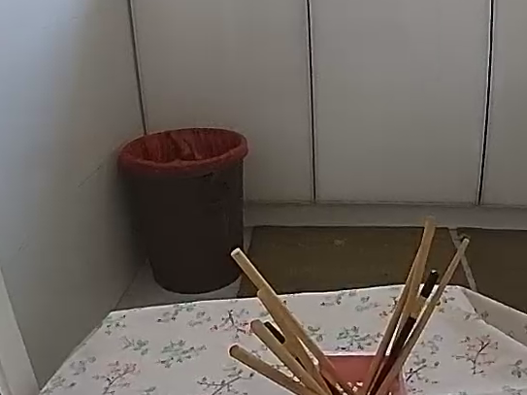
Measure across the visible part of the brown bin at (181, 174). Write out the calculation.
True size ≈ 23.0 cm
Edge pixels: (131, 211), (242, 211)
Size in the image = 242 - 131 = 111 px
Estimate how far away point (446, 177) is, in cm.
135.5
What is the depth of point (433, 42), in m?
1.187
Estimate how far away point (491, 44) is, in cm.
116.7
